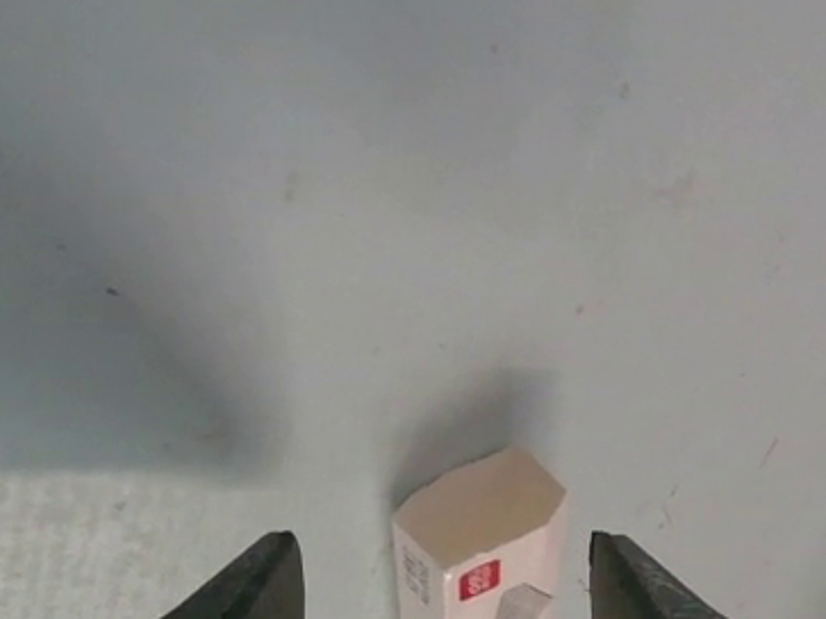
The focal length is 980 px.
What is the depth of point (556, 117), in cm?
14.6
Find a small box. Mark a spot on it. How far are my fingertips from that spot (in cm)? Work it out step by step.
Where the fingertips would meet: at (443, 552), depth ≈ 14.9 cm
Small box: at (478, 529), depth ≈ 17.2 cm
Ahead = object depth − fingertip depth = 17.2 − 14.9 = 2.3 cm
Right of the fingertips ≈ 0.6 cm
Down from the fingertips ≈ -0.1 cm
Total distance = √(ahead² + right² + down²) = √(2.3² + 0.6² + (-0.1)²) = 2.4 cm
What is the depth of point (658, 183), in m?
0.170
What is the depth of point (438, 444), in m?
0.176
